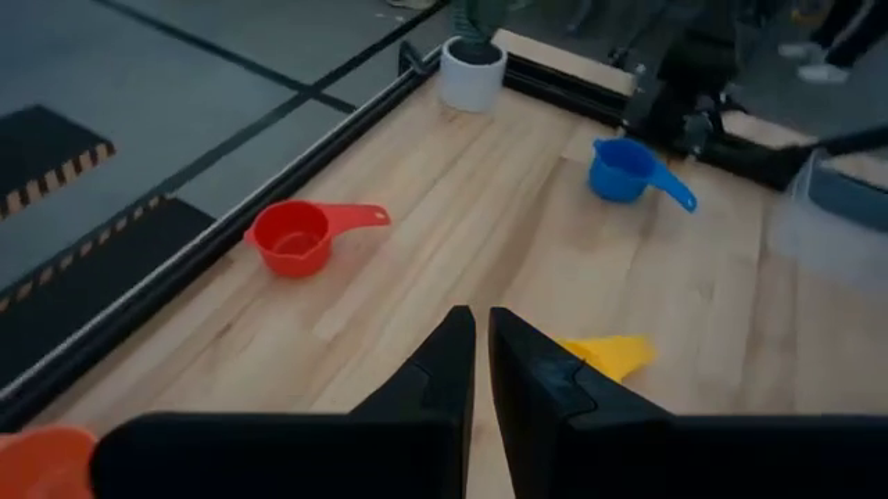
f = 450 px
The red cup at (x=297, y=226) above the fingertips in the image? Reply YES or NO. YES.
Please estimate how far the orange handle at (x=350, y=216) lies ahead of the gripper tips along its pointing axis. 14 inches.
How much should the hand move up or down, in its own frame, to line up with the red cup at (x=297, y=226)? Down by 3 inches.
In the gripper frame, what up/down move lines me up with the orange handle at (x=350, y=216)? Down by 3 inches.
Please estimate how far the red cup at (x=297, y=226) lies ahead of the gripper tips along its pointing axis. 14 inches.
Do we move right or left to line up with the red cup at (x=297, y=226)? Left.
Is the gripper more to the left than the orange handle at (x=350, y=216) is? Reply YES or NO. NO.
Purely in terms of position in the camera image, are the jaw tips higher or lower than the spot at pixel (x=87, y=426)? Higher.
